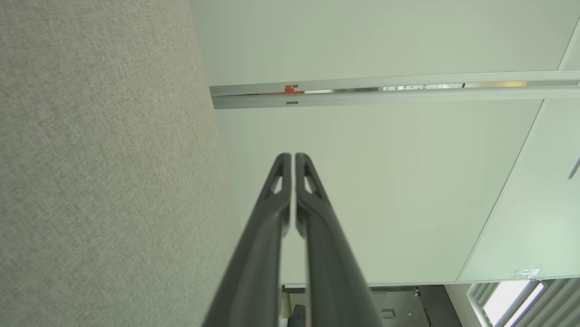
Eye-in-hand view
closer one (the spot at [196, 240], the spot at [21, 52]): The spot at [21, 52]
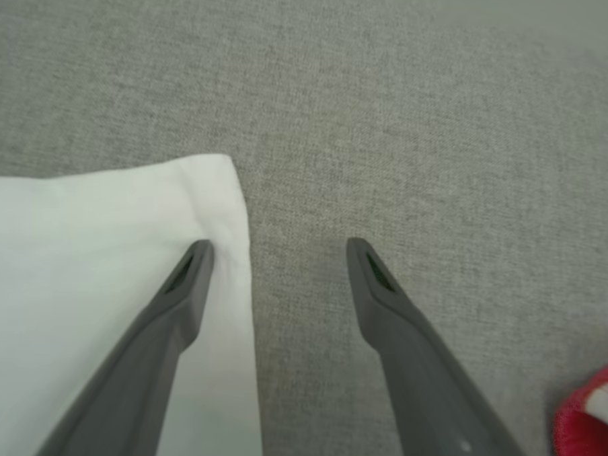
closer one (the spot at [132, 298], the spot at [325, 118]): The spot at [132, 298]
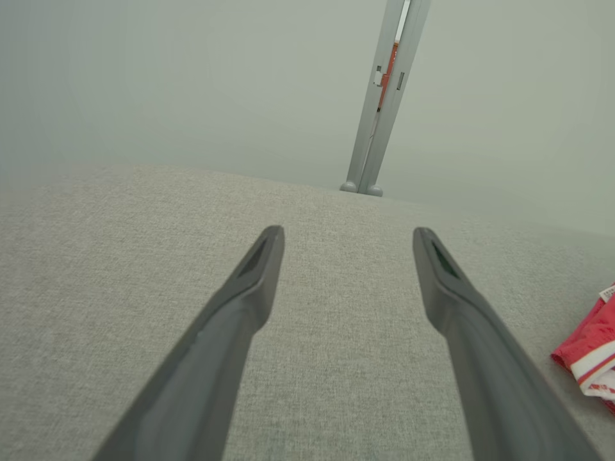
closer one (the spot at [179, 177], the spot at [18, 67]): The spot at [179, 177]
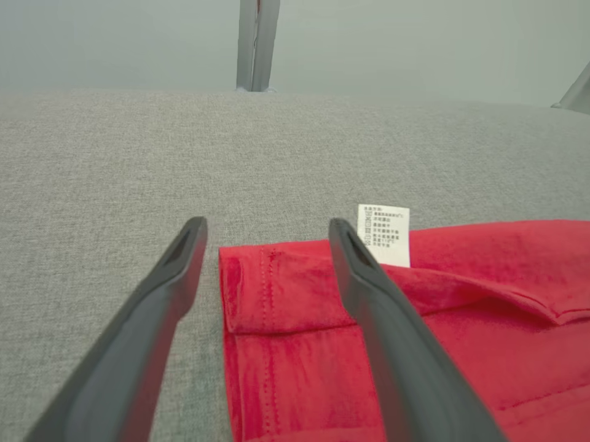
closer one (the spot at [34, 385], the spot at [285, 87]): The spot at [34, 385]
